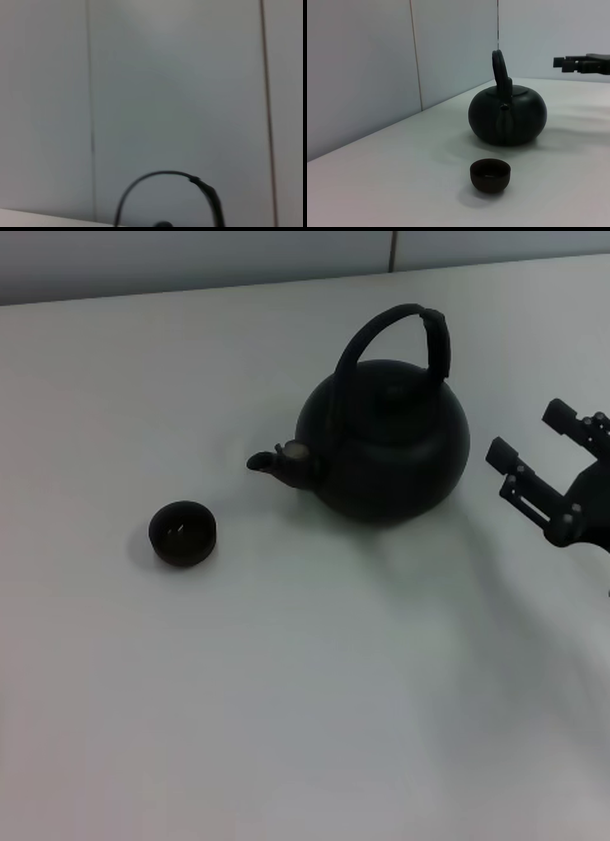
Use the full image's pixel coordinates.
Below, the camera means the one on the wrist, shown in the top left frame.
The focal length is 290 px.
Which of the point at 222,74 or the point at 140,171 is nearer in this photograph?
the point at 222,74

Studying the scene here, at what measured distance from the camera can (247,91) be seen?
0.499 meters

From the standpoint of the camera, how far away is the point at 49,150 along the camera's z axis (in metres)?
0.730

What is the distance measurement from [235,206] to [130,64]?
0.353 m

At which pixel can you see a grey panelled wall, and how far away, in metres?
(151, 84), 0.596 metres

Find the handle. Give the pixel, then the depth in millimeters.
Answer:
(163, 189), 579 millimeters

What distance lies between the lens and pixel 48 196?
72.9cm

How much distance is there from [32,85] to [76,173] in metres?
0.264

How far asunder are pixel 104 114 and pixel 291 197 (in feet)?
1.332

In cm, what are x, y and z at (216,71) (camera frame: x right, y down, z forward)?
(11.4, -7.9, 52.6)

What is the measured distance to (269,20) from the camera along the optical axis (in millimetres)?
479

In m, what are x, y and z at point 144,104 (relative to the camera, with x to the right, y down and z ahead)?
(-0.022, -0.021, 0.604)

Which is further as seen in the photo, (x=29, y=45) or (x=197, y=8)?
(x=29, y=45)

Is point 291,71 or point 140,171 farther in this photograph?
point 140,171

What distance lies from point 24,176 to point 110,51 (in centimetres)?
40.9

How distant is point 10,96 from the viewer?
0.796 m

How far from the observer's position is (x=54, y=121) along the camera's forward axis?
724 mm

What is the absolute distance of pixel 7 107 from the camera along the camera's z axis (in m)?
0.799

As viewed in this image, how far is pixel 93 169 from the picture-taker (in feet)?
2.185
